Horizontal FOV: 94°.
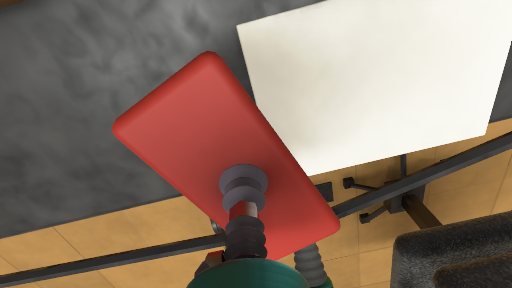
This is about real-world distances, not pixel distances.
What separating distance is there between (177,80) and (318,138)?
17.0 cm

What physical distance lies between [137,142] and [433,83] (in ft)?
0.80

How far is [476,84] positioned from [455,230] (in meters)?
0.73

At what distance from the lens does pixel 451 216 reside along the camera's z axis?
4.736 feet

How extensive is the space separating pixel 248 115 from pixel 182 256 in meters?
1.59

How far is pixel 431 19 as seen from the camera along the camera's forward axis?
188mm

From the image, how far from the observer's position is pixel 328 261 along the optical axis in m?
1.59

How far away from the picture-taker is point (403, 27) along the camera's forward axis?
0.624 ft

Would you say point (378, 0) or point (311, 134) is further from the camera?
point (311, 134)

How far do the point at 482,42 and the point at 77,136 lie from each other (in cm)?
36.1

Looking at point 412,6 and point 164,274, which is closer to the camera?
point 412,6

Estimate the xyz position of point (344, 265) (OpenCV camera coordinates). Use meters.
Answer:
(0.596, 0.818, 1.624)

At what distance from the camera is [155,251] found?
0.30 metres

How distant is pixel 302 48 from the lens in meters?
0.19

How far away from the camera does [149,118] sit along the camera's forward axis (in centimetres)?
10.1

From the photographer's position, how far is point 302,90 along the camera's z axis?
0.21 m

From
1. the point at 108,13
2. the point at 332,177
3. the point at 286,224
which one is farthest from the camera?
the point at 332,177

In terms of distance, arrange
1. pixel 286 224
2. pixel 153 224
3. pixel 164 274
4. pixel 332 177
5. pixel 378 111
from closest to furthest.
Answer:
pixel 286 224
pixel 378 111
pixel 332 177
pixel 153 224
pixel 164 274

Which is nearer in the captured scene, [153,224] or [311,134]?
[311,134]

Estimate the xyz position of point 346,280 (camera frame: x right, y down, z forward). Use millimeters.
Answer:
(644, 972, 1718)

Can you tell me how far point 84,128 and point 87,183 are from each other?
2.58 inches

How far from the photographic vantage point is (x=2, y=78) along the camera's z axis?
19.2 centimetres

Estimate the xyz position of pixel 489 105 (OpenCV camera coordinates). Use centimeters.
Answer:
(22.3, -3.7, 23.1)
